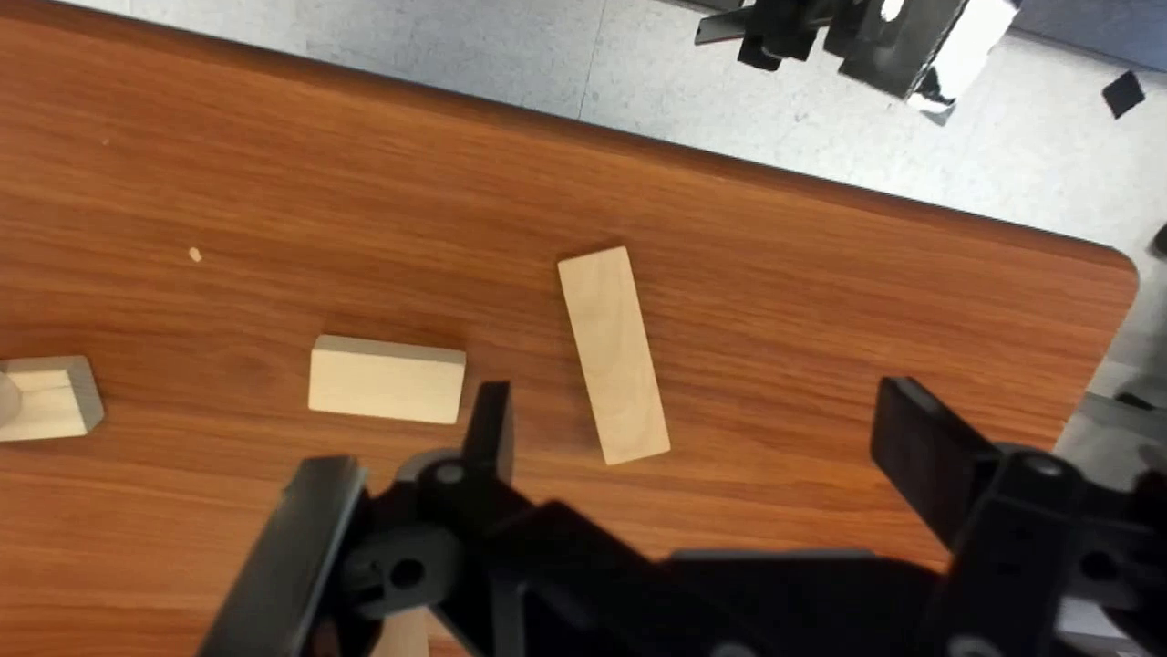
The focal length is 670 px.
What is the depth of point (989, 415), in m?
0.33
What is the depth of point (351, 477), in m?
0.11
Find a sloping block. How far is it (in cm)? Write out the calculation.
Pixel: (378, 380)
Opposite edges: (311, 371), (461, 389)
Size in pixels = sqrt((461 - 311)^2 + (389 - 371)^2) = 151 px
Physical size: about 6.0 cm
Depth = focal length * physical size / size in pixels = 670 * 6.0 / 151 = 26.6 cm
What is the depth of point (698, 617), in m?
0.07
